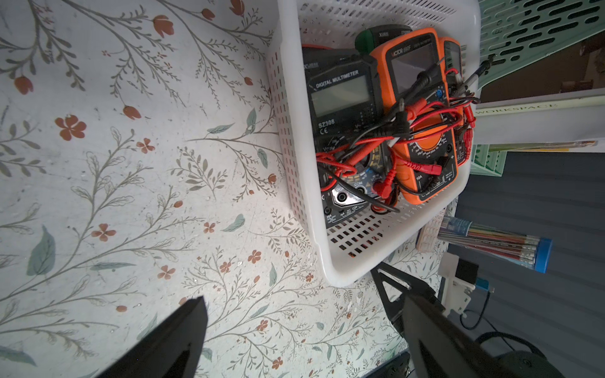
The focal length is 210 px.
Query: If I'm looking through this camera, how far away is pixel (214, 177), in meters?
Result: 0.223
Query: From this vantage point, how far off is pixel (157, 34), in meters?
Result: 0.179
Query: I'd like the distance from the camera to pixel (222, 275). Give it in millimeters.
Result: 243
